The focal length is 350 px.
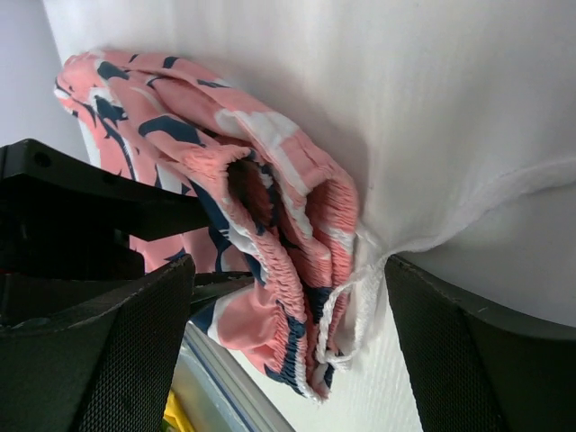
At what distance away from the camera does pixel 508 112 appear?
0.344 feet

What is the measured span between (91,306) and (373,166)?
116 mm

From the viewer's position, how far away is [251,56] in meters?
0.190

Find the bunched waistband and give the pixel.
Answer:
(288, 225)

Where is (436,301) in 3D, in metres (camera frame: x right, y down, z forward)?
(0.041, 0.020, 0.097)

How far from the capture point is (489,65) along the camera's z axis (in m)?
0.105

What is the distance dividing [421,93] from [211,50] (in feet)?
0.489

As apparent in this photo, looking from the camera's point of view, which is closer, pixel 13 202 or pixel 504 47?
pixel 504 47

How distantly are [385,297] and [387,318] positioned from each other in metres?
0.011

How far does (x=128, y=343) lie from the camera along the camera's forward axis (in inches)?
3.49

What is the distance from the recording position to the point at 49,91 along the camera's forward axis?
0.632 metres

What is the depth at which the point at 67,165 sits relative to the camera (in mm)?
167

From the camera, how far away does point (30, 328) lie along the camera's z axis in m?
0.073

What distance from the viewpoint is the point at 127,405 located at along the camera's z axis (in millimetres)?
89

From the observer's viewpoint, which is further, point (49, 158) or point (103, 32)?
point (103, 32)

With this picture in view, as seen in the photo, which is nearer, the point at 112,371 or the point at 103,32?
the point at 112,371

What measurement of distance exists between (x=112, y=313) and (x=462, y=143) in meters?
0.118

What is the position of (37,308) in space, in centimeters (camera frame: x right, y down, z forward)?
(-9.8, 3.0, 13.6)
